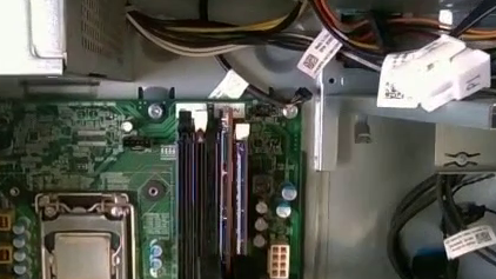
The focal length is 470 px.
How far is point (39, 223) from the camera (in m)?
0.248
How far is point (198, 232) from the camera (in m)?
0.249
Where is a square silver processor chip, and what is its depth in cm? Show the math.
Location: (84, 268)
Edges: (54, 261), (111, 261)
Size in the image = 111 − 54 = 57 px
Physical size ≈ 3.0 cm
Depth = focal length × physical size ÷ size in the image = 470 × 3.0 ÷ 57 = 24.7 cm
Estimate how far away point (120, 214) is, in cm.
25.0
